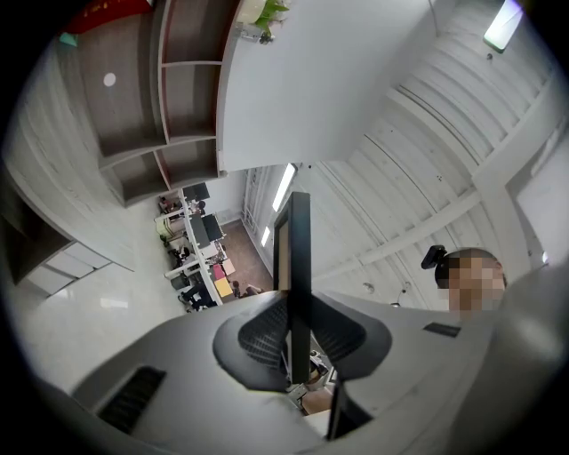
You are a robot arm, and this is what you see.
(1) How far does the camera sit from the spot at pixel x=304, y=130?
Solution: 0.87 metres
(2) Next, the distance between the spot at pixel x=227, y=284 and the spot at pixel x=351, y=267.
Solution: 2.15 metres
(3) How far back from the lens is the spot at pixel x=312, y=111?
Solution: 0.75 metres
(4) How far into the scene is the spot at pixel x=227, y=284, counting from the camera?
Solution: 2.14 metres
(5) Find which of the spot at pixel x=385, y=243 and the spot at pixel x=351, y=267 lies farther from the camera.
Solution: the spot at pixel x=351, y=267
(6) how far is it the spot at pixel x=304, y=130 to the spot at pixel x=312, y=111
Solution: 0.15 metres
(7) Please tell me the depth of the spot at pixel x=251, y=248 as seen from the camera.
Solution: 4.77 metres
